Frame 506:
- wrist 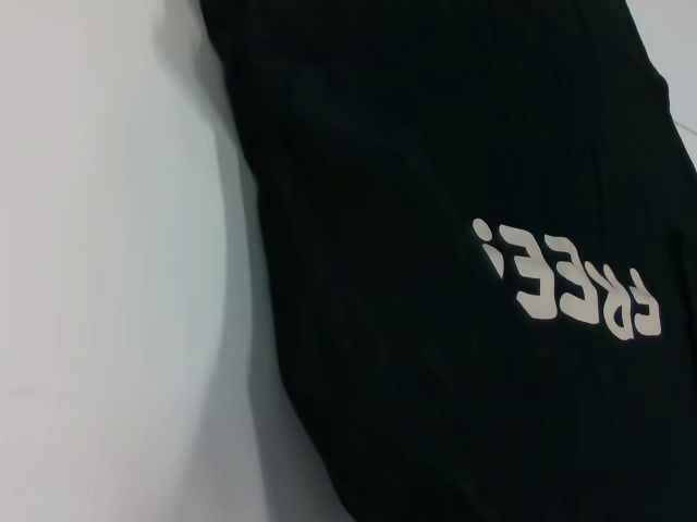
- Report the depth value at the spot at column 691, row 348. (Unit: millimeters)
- 434 mm
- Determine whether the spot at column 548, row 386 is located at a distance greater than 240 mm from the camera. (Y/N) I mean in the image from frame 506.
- Y
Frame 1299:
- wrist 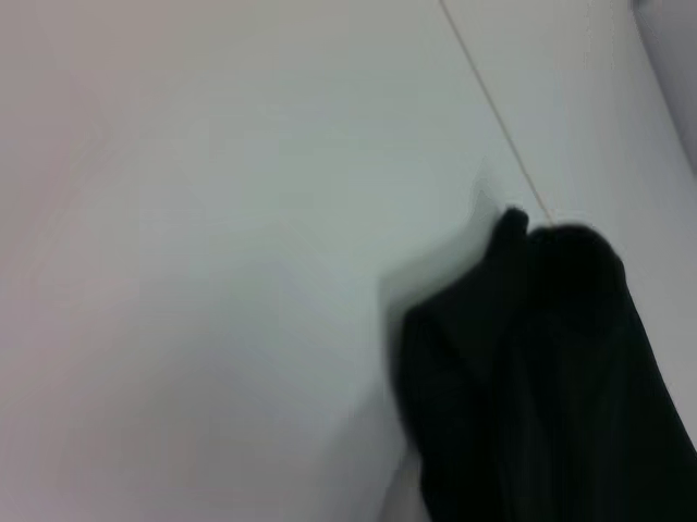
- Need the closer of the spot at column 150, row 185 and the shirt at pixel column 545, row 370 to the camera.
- the spot at column 150, row 185
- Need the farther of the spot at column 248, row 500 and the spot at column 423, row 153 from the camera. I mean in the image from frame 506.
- the spot at column 423, row 153
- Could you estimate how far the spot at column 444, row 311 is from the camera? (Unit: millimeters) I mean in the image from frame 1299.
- 232 mm
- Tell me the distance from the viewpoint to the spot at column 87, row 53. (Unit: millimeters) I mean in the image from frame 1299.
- 146 mm
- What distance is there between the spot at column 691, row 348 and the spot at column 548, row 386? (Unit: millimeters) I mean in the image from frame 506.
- 176 mm
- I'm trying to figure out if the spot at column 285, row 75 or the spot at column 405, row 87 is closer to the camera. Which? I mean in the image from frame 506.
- the spot at column 285, row 75
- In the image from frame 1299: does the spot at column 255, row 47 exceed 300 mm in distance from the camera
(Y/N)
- N
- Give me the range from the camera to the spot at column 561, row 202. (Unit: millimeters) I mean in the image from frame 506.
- 406 mm
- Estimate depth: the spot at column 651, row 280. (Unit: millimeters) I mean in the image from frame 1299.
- 531 mm
